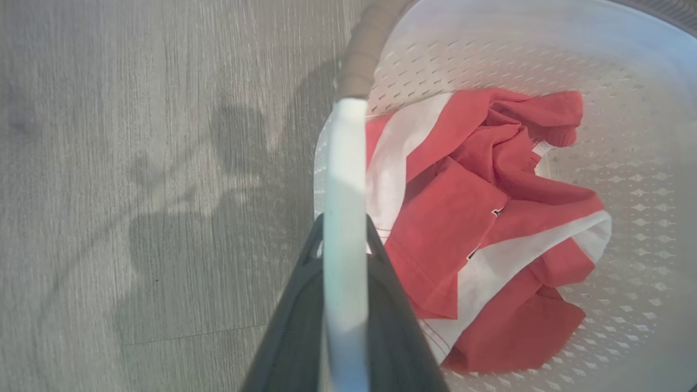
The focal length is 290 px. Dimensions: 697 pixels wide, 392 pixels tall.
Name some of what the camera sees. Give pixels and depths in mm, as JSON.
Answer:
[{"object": "floor", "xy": [201, 215], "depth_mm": 218}]

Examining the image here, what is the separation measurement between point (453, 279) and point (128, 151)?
23.9 centimetres

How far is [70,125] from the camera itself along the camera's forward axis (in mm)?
195

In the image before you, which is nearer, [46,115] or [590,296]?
[46,115]

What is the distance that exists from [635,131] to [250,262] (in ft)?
1.038

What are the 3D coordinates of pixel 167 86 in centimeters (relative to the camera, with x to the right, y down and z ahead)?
(-13.3, -8.1, 21.0)

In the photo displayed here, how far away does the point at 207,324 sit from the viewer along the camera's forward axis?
221 millimetres

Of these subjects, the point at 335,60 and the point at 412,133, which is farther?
the point at 335,60

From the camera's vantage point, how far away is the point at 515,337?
0.205m

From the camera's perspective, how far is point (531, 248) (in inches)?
6.85

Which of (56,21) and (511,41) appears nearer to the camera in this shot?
(511,41)

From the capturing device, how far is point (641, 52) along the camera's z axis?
164 mm

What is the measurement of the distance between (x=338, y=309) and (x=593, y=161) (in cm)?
28.6

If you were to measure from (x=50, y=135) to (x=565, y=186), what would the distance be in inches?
13.45

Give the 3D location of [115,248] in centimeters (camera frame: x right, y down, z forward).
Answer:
(-16.4, 3.7, 20.4)

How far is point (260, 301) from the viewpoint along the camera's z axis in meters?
0.230

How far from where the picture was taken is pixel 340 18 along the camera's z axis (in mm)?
242

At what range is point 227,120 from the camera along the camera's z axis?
0.221m
